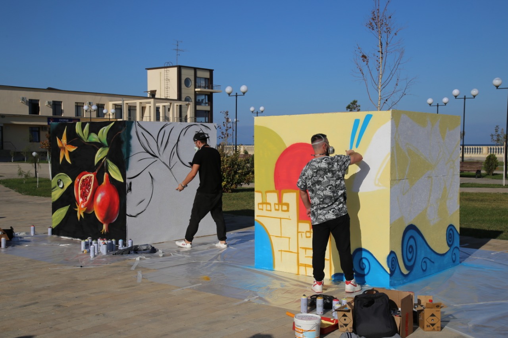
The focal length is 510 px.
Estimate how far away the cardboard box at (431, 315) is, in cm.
468.0
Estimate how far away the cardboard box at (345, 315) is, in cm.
459.4
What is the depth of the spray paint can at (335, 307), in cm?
504.7
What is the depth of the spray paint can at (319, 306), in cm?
509.8
